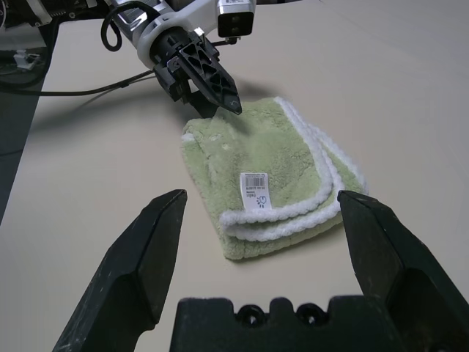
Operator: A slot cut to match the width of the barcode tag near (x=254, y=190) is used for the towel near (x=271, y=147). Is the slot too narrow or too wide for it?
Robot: too narrow
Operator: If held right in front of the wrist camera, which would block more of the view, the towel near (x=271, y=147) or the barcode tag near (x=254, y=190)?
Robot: the towel
